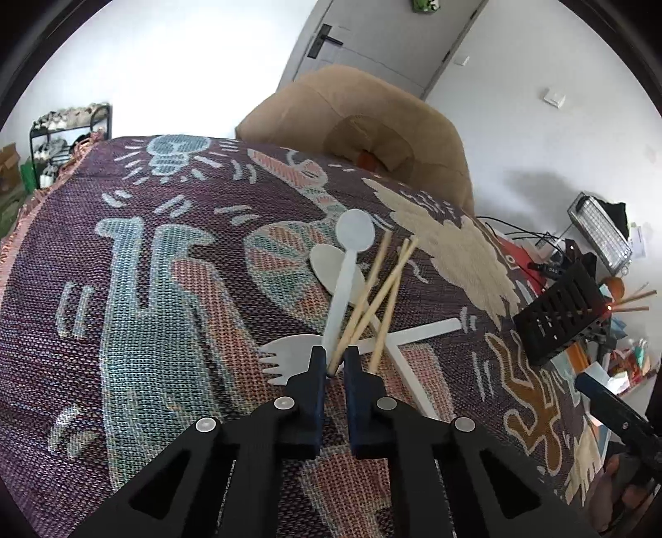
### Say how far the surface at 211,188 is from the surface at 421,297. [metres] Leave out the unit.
0.211

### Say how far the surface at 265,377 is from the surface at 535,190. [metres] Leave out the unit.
1.119

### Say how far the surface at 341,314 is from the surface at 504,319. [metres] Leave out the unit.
0.233

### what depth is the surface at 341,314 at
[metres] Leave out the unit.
0.158

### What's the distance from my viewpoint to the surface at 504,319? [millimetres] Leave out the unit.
263

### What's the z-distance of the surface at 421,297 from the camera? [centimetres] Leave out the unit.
21.6

